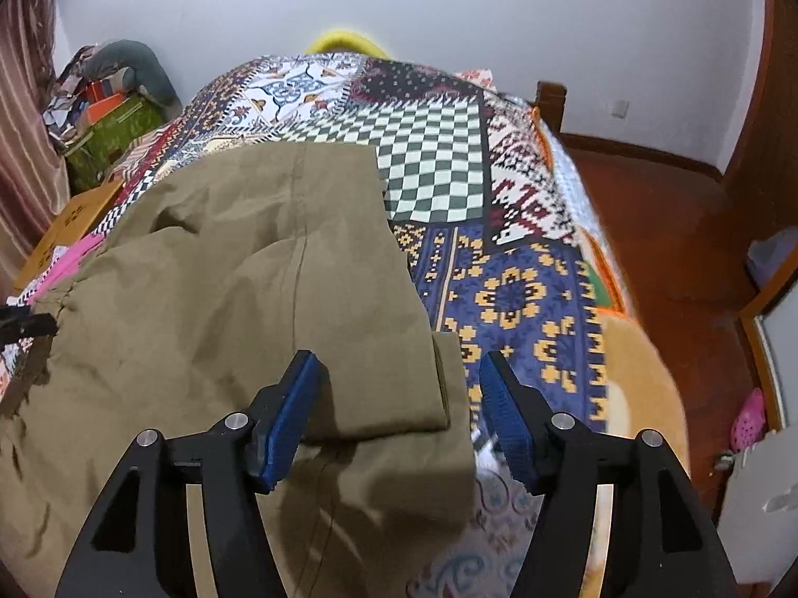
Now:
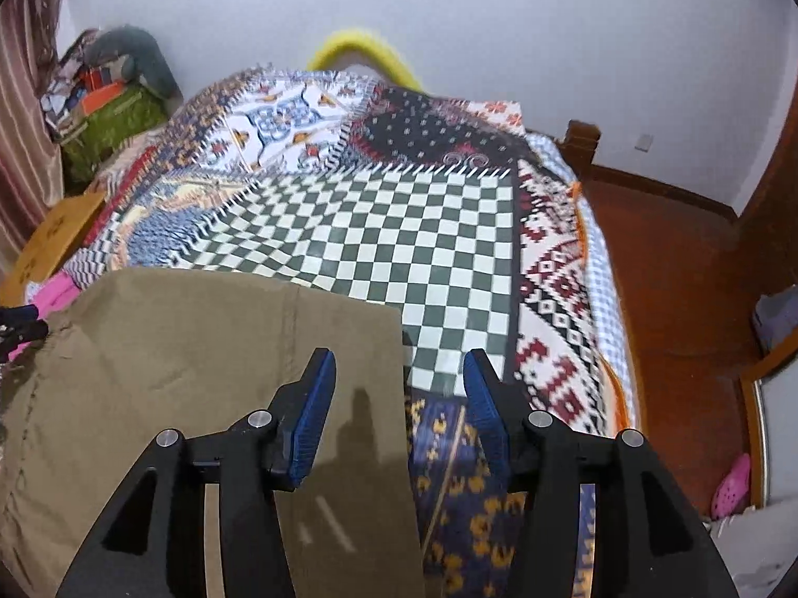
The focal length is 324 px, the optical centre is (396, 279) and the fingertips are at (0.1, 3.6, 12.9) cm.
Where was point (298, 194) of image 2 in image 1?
[313, 130]
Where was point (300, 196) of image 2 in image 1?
[315, 131]
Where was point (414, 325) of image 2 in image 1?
[407, 211]
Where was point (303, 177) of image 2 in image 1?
[316, 121]
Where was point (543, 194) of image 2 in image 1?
[503, 108]
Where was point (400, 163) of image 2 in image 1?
[392, 101]
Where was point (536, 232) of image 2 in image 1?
[498, 125]
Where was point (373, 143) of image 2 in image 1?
[370, 94]
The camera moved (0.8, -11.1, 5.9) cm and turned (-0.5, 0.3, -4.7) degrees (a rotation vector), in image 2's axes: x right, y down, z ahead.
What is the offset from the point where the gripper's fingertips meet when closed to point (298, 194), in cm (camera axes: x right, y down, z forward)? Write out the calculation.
In image 1: (313, 130)
Lens distortion: too large to triangulate
Depth by eye ≈ 29.7 cm
Right of the camera ≈ -9.5 cm
Down from the camera ≈ -8.3 cm
Offset = (right, down, depth) − fingertips = (-9.5, -8.3, 29.7) − (0.1, 3.6, 12.9) = (-9.6, -11.9, 16.8) cm
Would the fingertips close on that exact spot? no
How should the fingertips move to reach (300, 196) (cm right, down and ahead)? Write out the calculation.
In image 1: (315, 131)
Lens distortion: too large to triangulate
Depth by eye ≈ 29.6 cm
Right of the camera ≈ -9.3 cm
Down from the camera ≈ -8.1 cm
Offset = (right, down, depth) − fingertips = (-9.3, -8.1, 29.6) − (0.1, 3.6, 12.9) = (-9.4, -11.7, 16.7) cm
Would the fingertips close on that exact spot? no
